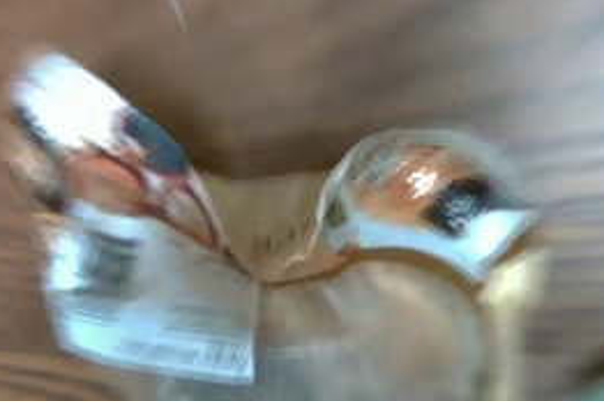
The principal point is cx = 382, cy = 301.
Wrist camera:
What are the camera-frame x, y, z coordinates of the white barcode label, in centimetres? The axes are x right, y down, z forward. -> (-5.4, -0.1, 17.5)
